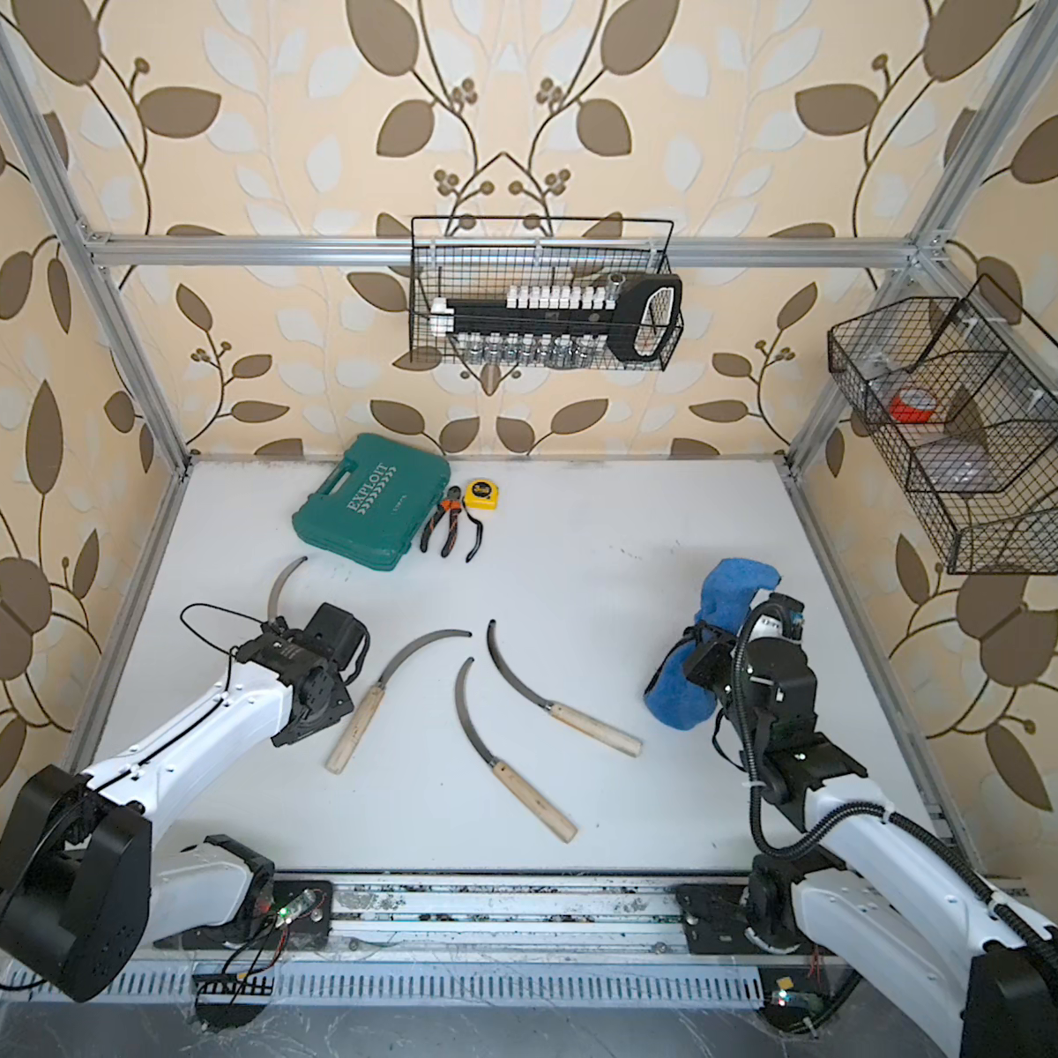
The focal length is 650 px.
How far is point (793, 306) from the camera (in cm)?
101.5
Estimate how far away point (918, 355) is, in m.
0.892
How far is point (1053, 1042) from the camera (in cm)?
39.9
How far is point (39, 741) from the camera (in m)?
0.872
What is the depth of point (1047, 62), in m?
0.744
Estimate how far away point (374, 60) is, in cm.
77.8
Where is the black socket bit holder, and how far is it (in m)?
(635, 317), 0.850 m
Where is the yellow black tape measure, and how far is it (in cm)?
(482, 494), 115.5 cm
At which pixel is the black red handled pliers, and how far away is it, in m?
(452, 505), 1.144 m
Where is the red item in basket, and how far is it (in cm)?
(900, 411), 82.5 cm
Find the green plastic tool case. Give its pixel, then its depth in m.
(378, 504), 1.093 m
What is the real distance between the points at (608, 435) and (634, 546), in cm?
22.9
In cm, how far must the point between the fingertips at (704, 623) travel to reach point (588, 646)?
17.3
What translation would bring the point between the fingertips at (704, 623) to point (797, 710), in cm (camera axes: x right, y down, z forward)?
0.4, 5.1, -22.3
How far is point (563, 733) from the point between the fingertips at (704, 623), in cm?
24.0
